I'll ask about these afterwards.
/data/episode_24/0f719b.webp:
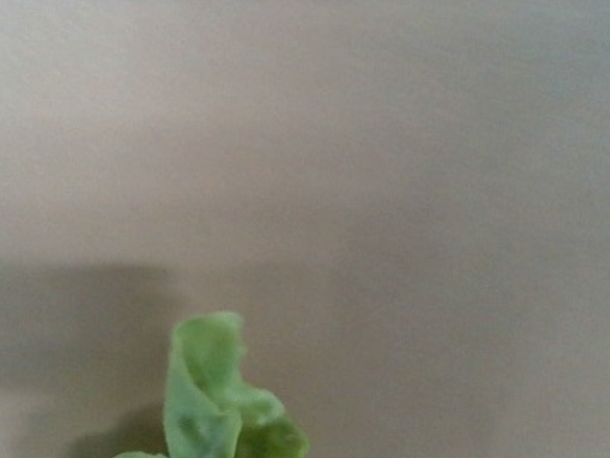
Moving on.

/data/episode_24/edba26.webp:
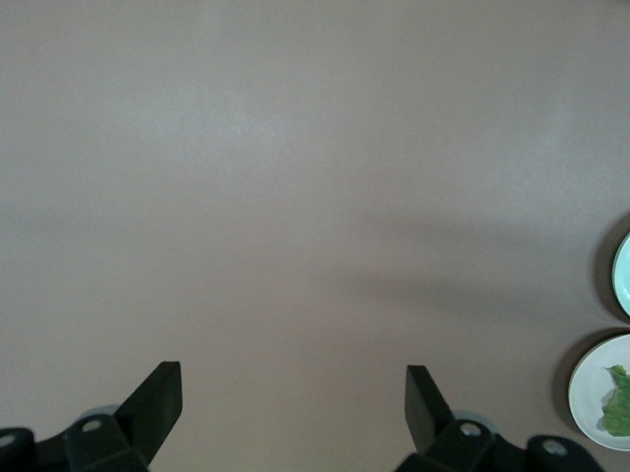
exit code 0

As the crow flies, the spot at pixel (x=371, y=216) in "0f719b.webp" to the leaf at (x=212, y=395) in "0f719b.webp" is six centimetres.
